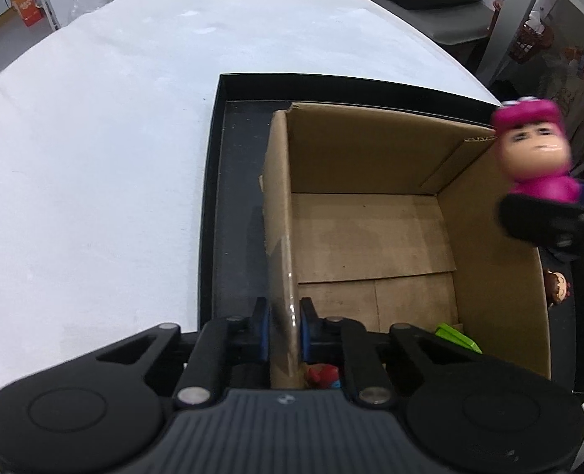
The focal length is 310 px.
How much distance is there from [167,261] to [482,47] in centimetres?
76.3

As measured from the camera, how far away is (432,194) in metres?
0.252

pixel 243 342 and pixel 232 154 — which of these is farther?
pixel 232 154

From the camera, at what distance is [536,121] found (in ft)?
0.323

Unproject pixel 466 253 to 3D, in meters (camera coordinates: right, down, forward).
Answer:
(0.138, 0.014, 0.218)

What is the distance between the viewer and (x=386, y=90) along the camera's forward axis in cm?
26.9

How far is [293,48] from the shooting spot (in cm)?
32.0

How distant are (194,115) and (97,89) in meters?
0.143

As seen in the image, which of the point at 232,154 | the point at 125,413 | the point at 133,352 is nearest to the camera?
the point at 125,413

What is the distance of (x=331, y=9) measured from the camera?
1.177 ft

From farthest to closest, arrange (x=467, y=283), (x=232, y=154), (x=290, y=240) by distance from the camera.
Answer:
(x=232, y=154)
(x=467, y=283)
(x=290, y=240)

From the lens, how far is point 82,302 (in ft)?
0.663

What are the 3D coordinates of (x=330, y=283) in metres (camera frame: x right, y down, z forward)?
(0.028, 0.034, 0.223)

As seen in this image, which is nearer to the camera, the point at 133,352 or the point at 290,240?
the point at 133,352

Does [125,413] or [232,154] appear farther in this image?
[232,154]

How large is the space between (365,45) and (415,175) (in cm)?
22.9

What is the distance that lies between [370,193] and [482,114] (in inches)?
7.65

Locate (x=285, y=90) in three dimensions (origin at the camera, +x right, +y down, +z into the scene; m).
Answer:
(-0.006, -0.138, 0.269)

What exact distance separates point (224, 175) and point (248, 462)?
23.0 cm

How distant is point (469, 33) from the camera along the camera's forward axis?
0.459m

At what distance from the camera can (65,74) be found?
0.287 meters

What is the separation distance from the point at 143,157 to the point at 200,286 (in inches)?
5.66

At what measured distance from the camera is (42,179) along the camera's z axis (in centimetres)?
23.5
